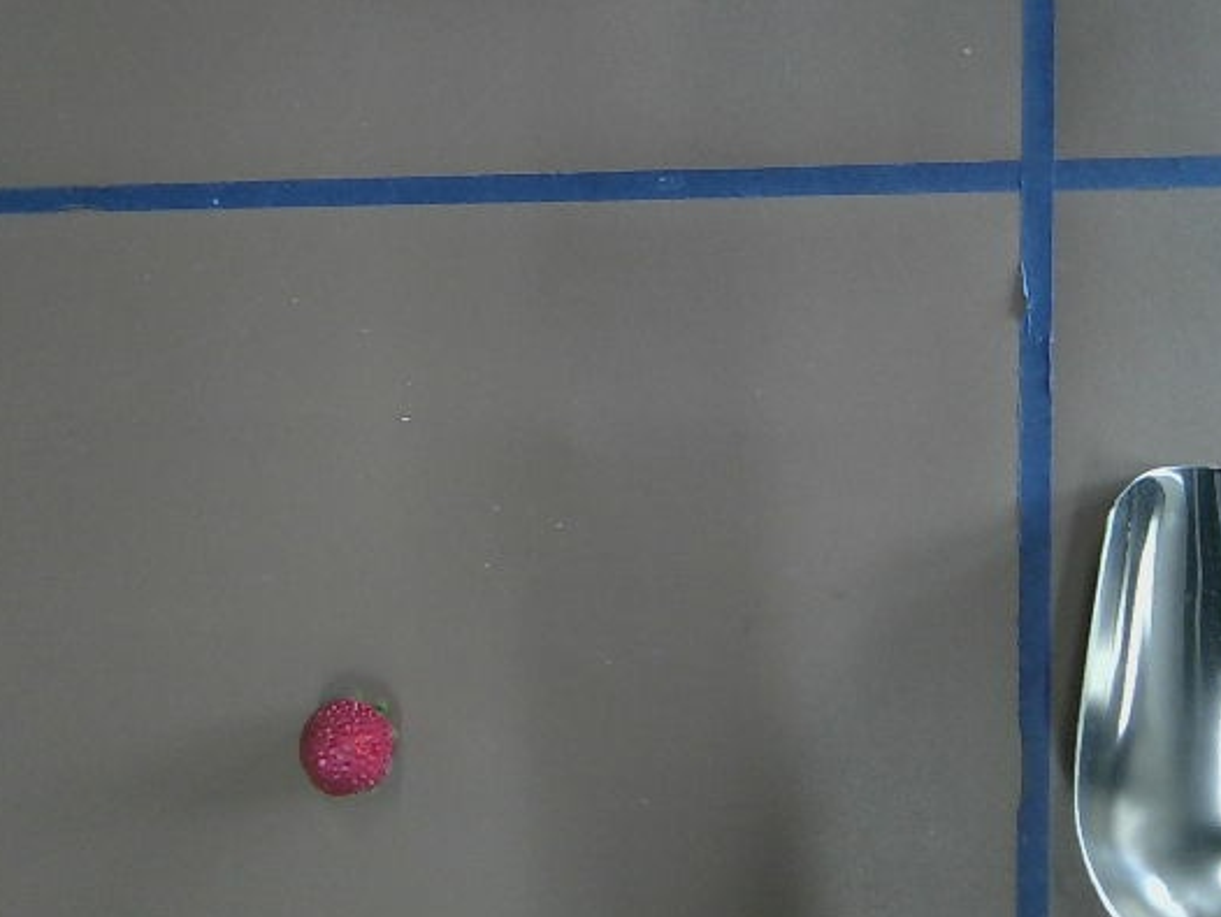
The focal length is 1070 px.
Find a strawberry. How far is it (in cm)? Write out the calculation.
Pixel: (351, 734)
Opposite edges: (348, 699), (348, 795)
Size in pixels = 795 − 699 = 96 px
True size ≈ 3.1 cm
Depth = focal length × true size / size in pixels = 1070 × 3.1 / 96 = 34.6 cm
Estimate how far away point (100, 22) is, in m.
0.402
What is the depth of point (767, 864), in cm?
36.0
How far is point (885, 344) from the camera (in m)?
0.357
